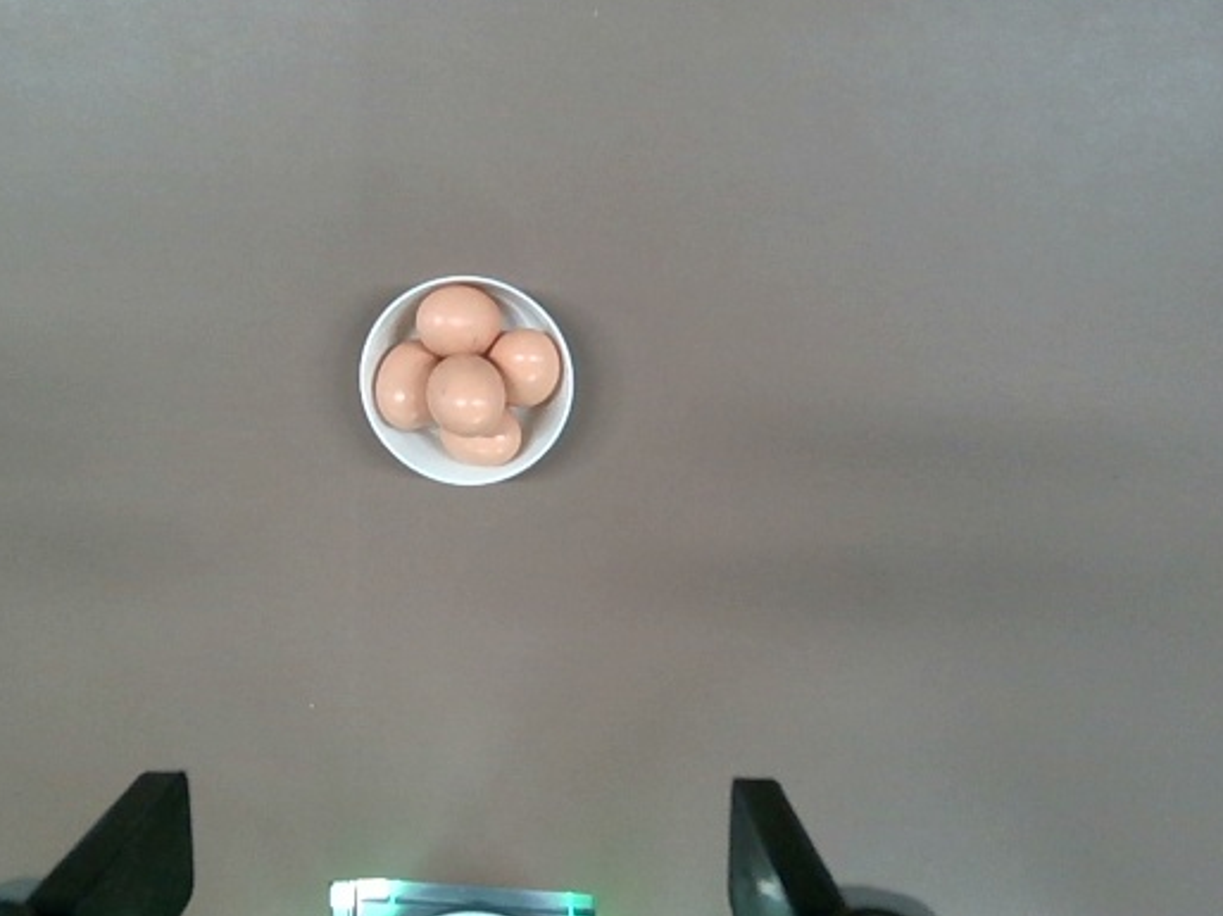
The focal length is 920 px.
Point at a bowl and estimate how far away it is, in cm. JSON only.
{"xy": [419, 448], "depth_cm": 53.6}
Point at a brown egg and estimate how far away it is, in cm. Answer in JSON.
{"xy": [458, 315], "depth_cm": 50.1}
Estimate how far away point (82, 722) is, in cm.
64.4
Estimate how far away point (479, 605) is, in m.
0.609
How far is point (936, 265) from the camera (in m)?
0.535
